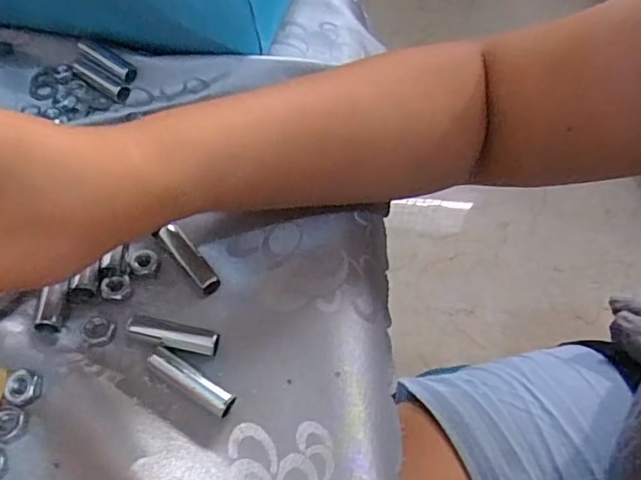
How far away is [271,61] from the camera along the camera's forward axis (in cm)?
32.7

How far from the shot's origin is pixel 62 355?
0.220m

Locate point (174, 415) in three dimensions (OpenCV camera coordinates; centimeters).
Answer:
(-5.9, 7.1, 21.3)

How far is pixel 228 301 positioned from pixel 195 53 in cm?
16.6

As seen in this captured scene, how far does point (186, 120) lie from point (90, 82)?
146 mm

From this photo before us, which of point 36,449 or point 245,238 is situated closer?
point 36,449

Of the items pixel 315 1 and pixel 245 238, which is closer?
pixel 245 238

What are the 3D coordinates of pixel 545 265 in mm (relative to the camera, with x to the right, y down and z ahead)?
(492, 56, 1223)

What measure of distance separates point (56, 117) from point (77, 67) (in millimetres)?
41

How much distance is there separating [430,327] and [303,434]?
0.941 m

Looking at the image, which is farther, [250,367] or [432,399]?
[432,399]

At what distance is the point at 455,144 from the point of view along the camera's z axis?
28.6 cm

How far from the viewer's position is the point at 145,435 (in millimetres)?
202

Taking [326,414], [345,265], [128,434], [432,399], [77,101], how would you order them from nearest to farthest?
[128,434] < [326,414] < [345,265] < [77,101] < [432,399]

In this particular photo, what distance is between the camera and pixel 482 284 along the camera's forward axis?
1196 mm

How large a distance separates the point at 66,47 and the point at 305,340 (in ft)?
0.781

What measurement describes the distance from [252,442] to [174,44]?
23.6 centimetres

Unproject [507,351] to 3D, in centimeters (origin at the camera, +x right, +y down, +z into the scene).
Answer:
(37.5, 22.5, 111.6)

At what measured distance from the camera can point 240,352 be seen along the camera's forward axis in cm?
23.4

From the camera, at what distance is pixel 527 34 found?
0.988 ft

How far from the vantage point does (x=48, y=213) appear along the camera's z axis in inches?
6.43

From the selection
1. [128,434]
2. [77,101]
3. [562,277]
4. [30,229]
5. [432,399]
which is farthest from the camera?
[562,277]

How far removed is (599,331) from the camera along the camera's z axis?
3.802ft
